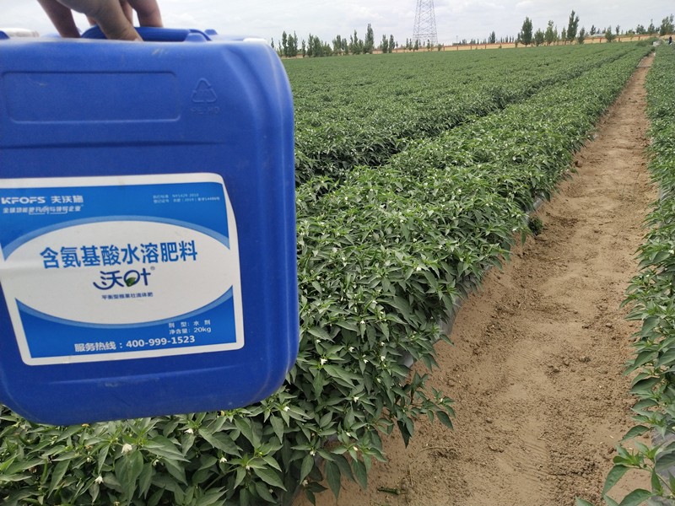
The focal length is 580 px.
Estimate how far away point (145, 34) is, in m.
0.545
